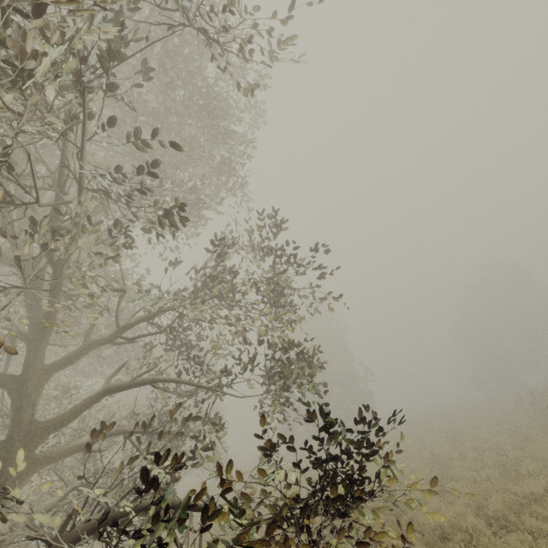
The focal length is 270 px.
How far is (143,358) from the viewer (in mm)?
7887

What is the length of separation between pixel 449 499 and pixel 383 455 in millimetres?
9715

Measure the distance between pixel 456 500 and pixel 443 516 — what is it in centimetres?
781

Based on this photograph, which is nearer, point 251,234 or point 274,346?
point 251,234

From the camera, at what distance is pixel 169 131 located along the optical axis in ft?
29.4

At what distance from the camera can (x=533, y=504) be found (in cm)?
794

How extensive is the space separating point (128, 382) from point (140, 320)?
1325mm

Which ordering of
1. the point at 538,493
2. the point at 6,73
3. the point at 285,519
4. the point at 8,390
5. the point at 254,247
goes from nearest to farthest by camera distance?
the point at 6,73, the point at 285,519, the point at 8,390, the point at 254,247, the point at 538,493

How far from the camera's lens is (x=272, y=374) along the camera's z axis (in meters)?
6.58

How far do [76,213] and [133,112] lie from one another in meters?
5.20

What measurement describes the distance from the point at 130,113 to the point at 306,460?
94.0ft

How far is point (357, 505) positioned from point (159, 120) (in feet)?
31.4

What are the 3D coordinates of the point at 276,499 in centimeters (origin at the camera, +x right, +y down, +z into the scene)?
(4, 338, 410)

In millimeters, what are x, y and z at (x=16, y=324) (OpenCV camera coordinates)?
(-5954, 1179, 6340)

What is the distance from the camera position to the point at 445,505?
9195 millimetres

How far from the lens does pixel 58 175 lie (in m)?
4.75

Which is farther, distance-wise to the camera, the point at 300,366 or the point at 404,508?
the point at 404,508

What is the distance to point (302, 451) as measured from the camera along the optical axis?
32312 millimetres

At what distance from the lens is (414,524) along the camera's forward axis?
8398mm

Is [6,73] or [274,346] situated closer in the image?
[6,73]

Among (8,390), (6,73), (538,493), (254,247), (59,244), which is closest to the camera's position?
(6,73)

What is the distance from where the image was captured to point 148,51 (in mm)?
7273

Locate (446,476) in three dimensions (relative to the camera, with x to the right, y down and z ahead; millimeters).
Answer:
(7217, 8470, 11461)
